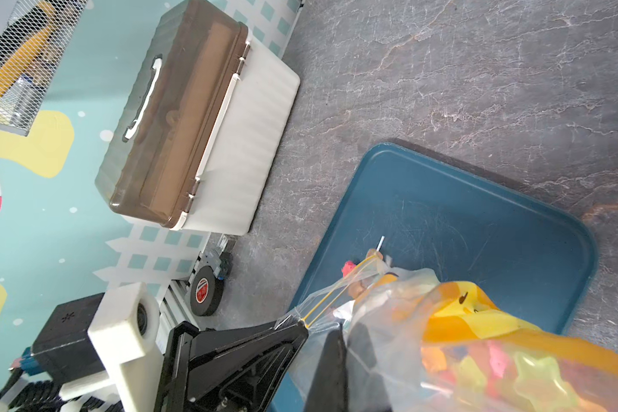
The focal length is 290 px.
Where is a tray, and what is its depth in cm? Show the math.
Location: (454, 223)
Opposite edges: (331, 221), (573, 314)
Size in pixels = sqrt((573 - 331)**2 + (314 - 221)**2) = 259 px
Real size ~ 27.9 cm
Depth = focal length * real size / size in pixels = 290 * 27.9 / 259 = 31.2 cm
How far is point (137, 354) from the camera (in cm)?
15.6
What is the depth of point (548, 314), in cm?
24.9
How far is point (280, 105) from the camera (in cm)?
54.8
